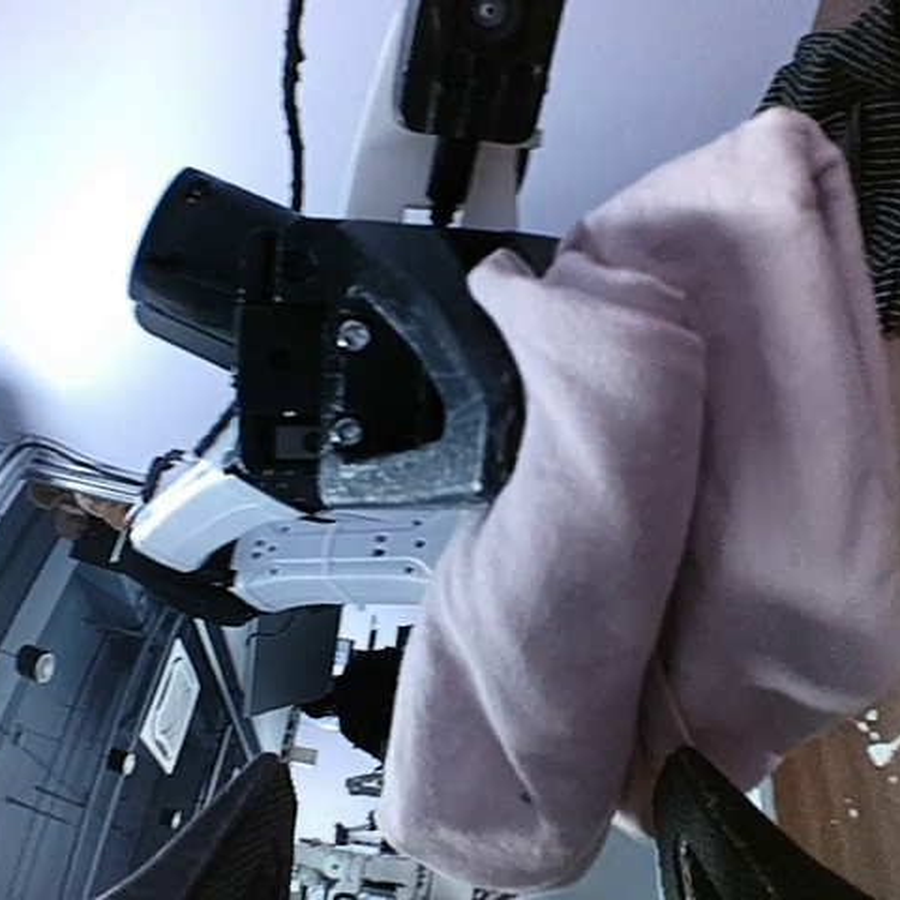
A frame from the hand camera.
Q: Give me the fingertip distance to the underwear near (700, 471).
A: Roughly 61 millimetres
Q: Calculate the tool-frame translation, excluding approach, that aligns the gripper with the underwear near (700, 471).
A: 28 millimetres to the right; 53 millimetres up
